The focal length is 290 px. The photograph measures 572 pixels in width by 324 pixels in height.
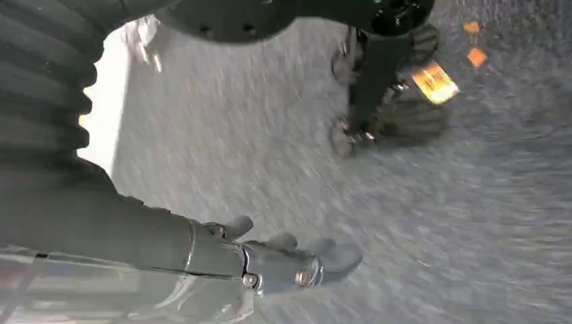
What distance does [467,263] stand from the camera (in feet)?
1.889

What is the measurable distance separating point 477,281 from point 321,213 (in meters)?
0.346

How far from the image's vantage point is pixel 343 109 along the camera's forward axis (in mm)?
754

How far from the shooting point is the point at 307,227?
736 millimetres

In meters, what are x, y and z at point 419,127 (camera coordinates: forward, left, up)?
(0.671, -0.306, 0.084)

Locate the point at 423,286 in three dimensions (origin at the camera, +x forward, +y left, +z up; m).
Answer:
(0.602, -0.284, -0.254)

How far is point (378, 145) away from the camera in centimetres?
70.4

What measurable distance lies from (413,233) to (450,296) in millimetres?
135

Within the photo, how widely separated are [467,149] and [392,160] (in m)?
0.155

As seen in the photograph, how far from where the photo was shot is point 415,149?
0.665 meters

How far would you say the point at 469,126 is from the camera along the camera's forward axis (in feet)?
2.049

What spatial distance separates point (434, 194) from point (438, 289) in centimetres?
19.5

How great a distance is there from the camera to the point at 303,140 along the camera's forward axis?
0.793 m

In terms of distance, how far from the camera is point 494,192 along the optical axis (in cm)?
58.0

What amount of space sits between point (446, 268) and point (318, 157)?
37.9cm

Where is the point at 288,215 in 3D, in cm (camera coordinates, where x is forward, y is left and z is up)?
(76.6, -0.5, -13.5)

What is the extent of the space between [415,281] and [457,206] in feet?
0.596

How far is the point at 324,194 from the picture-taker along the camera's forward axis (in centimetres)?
73.6
